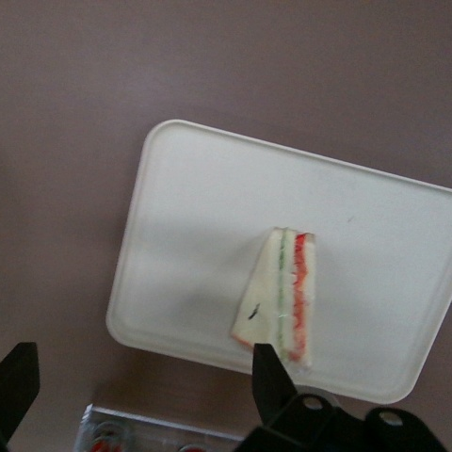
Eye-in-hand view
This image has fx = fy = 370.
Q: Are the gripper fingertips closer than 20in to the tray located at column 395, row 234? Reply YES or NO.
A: YES.
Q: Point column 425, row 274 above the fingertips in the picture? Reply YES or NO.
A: YES.
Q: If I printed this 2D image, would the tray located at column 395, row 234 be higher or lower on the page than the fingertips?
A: Higher.
